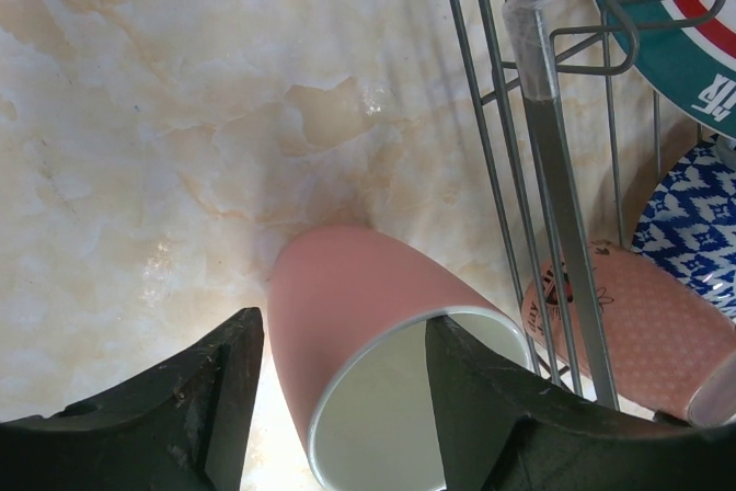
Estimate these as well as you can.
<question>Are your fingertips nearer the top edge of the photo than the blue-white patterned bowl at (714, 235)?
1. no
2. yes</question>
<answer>1</answer>
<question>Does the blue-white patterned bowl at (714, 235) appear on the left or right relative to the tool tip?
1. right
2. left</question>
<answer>1</answer>
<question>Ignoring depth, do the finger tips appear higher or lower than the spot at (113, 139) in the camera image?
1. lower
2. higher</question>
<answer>1</answer>
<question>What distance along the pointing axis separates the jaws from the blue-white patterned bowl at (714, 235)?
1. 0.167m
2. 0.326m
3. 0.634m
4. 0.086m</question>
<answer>4</answer>
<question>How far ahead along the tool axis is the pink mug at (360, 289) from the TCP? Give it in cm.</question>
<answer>1.1cm</answer>
